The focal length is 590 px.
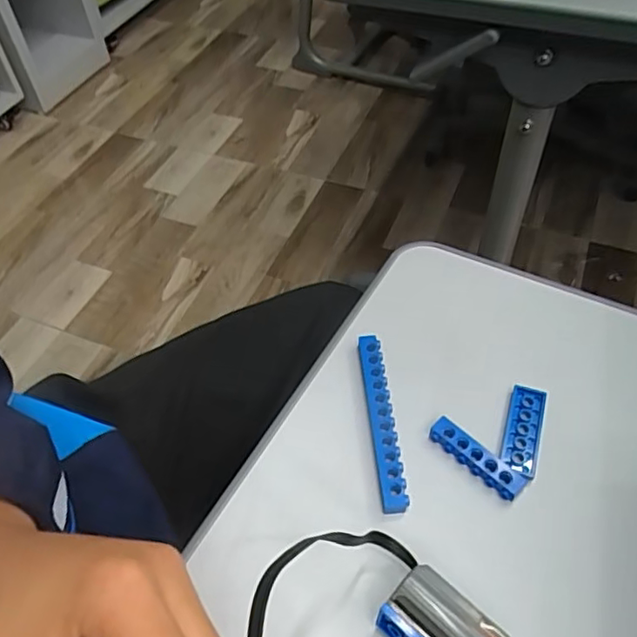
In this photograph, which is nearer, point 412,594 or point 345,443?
point 412,594

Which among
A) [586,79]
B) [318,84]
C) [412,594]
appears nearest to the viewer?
[412,594]

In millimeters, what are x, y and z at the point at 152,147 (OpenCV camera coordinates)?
(-435, -449, 1560)

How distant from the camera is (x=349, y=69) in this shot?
1.67 meters

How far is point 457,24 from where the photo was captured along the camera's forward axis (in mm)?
594

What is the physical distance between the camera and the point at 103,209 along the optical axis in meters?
1.47

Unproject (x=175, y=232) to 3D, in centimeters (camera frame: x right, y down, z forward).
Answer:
(-31.9, -19.1, 132.3)

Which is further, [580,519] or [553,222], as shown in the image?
[553,222]

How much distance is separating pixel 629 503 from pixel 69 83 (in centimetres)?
184.8

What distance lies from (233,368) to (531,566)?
12.48 inches

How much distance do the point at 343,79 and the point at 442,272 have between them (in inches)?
58.01

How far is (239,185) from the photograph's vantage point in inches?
55.32

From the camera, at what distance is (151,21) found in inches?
81.27

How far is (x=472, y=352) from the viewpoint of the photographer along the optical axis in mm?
316

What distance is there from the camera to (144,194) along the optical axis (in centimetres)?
144.4

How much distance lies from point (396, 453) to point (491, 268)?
140 millimetres

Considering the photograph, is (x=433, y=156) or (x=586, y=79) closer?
(x=586, y=79)

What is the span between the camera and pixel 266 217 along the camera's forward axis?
4.243 ft

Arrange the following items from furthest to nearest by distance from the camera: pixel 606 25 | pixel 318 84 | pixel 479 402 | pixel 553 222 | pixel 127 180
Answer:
1. pixel 318 84
2. pixel 127 180
3. pixel 553 222
4. pixel 606 25
5. pixel 479 402

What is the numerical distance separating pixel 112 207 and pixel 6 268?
330 mm

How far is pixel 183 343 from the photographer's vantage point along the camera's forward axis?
0.55 m

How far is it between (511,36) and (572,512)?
0.49m

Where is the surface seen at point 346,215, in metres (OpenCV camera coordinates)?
(0.060, -0.220, 1.270)
